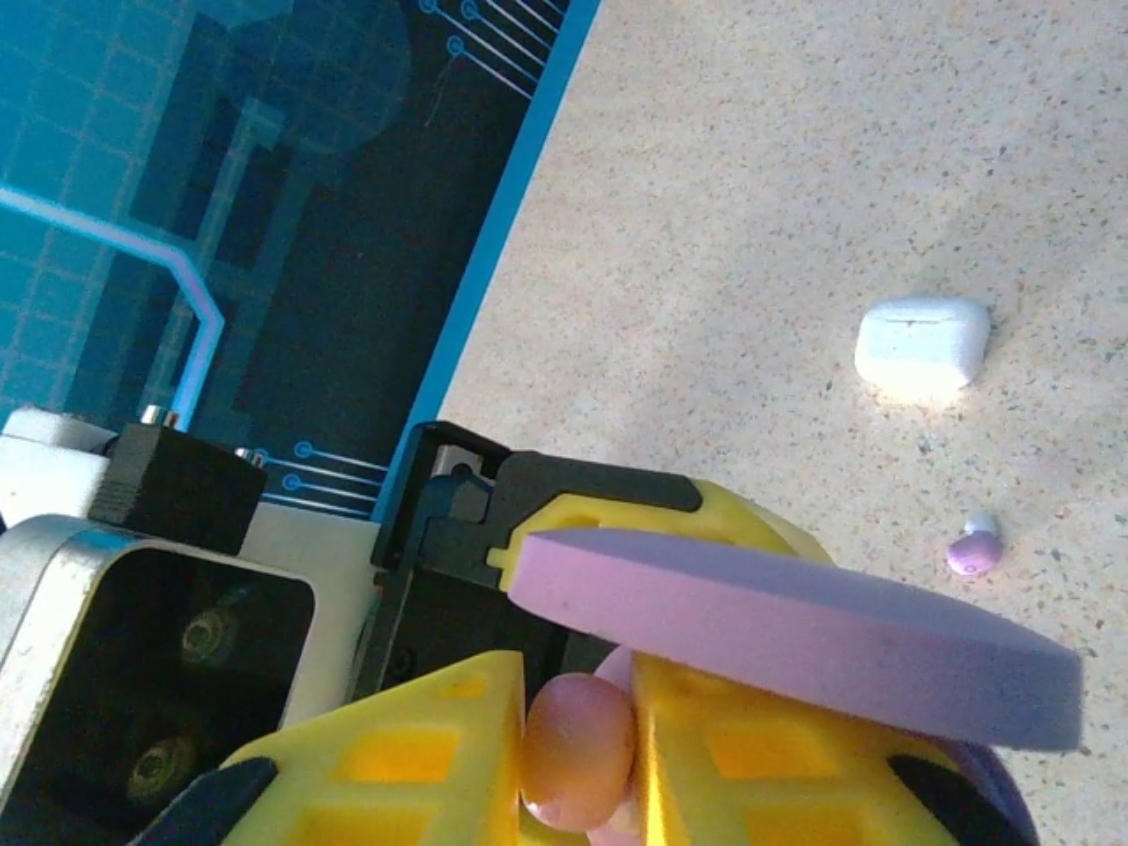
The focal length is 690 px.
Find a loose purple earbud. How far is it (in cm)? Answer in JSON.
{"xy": [973, 552], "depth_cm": 29.5}
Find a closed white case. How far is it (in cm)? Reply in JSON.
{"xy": [920, 348], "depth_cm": 32.6}
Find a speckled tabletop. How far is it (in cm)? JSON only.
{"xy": [758, 212], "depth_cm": 44.9}
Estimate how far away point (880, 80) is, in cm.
40.4
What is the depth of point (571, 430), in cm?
53.5
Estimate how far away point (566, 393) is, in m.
0.550
